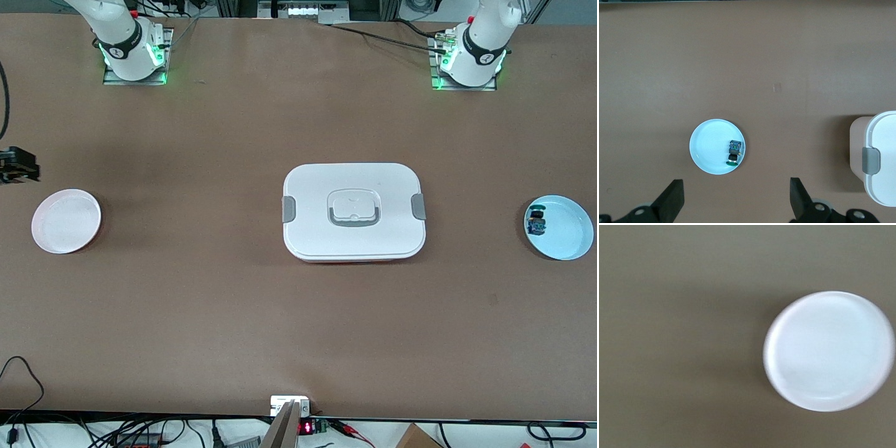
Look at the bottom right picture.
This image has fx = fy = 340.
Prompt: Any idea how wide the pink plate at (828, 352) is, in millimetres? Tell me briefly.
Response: The pink plate at (828, 352) measures 194 millimetres across.

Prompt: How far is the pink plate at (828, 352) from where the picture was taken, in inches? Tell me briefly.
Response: The pink plate at (828, 352) lies at roughly 20.0 inches from the camera.

